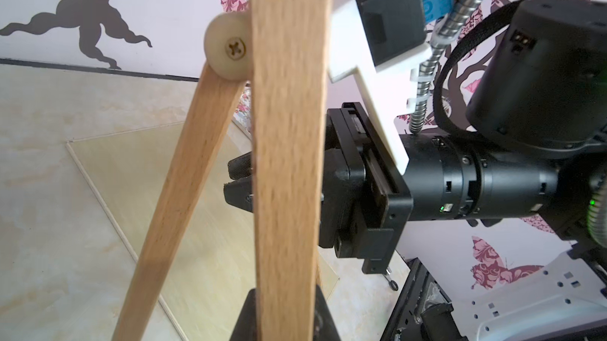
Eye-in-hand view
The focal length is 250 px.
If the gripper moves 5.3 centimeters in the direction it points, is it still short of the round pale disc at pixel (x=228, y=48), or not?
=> No.
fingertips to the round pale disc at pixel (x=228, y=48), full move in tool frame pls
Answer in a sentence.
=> It's 1.6 centimeters left, 8.2 centimeters up and 2.5 centimeters forward in the gripper's frame.
